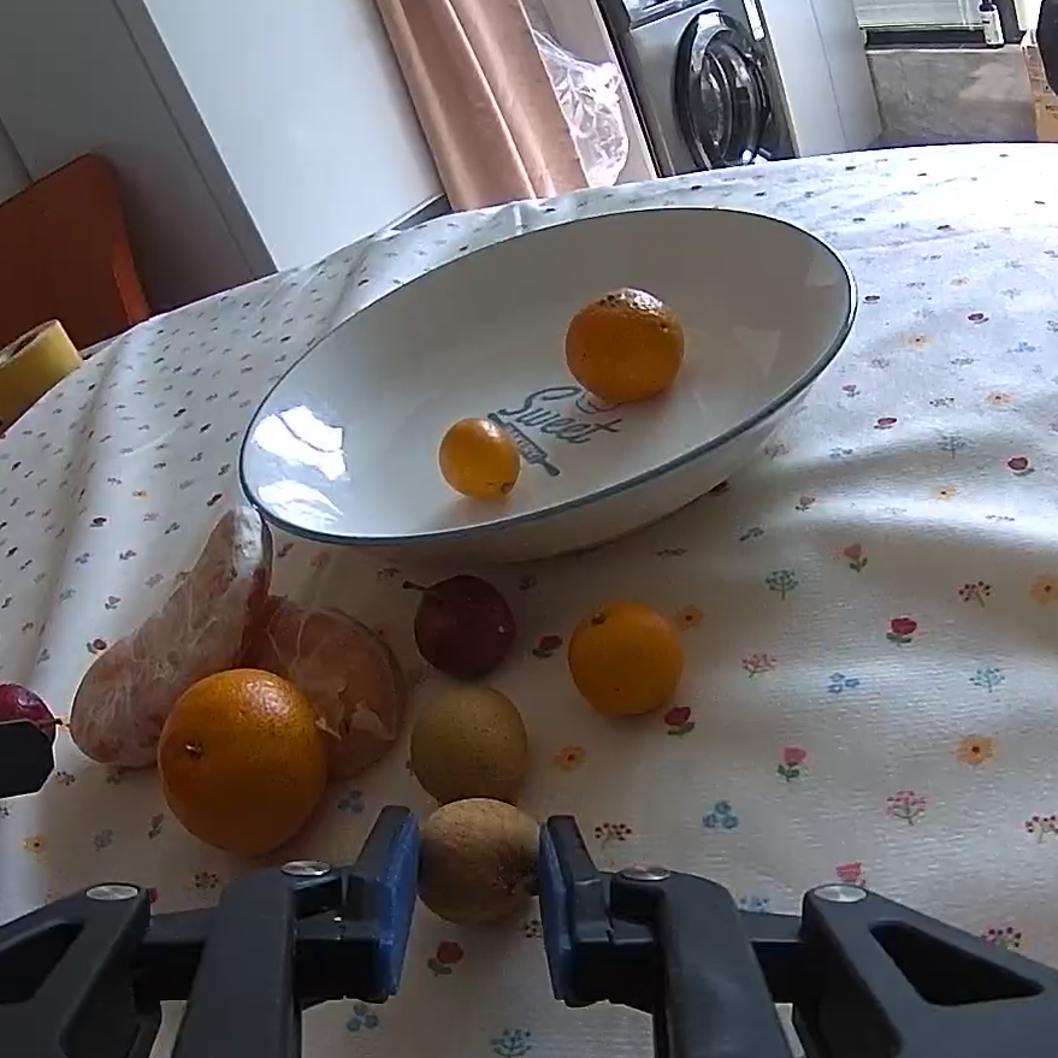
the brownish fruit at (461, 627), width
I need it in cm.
About 2.7 centimetres across.
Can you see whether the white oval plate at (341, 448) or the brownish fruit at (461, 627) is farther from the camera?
The white oval plate is deeper.
